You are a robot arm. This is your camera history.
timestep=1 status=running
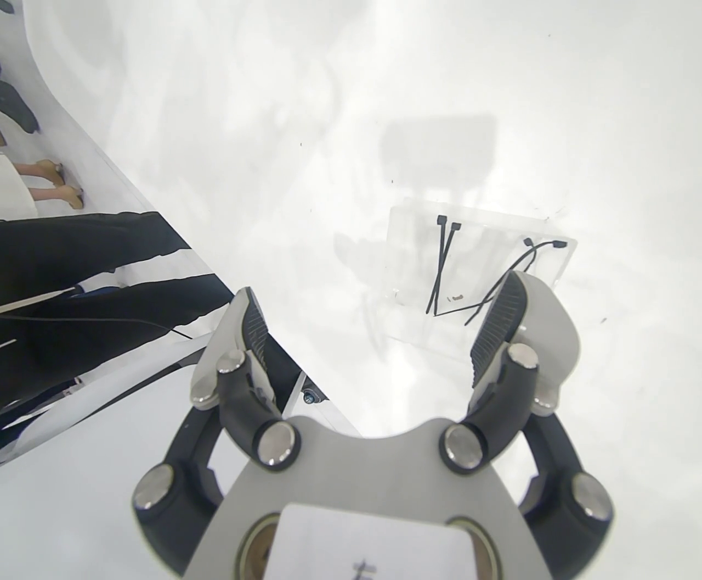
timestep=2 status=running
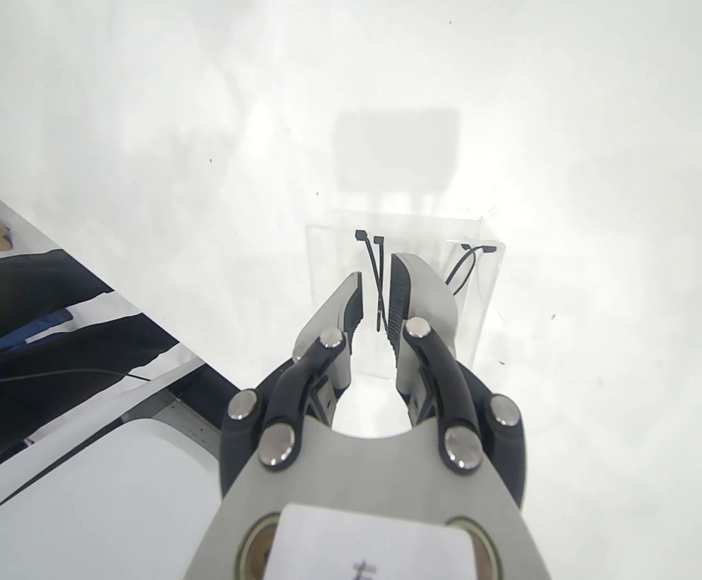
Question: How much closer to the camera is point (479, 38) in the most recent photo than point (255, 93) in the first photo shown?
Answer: 79 mm

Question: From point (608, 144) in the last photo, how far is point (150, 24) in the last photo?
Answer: Approx. 255 mm

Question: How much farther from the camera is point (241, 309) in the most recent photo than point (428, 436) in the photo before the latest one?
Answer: 158 mm

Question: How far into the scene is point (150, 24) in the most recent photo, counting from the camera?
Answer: Approx. 142 mm

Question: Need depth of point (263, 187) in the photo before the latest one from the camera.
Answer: Approx. 218 mm

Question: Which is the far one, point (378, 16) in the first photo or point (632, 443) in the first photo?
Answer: Point (632, 443) in the first photo

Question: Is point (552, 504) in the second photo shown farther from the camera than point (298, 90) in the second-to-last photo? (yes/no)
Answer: Yes

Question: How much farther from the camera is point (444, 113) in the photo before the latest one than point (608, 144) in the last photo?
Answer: 36 mm

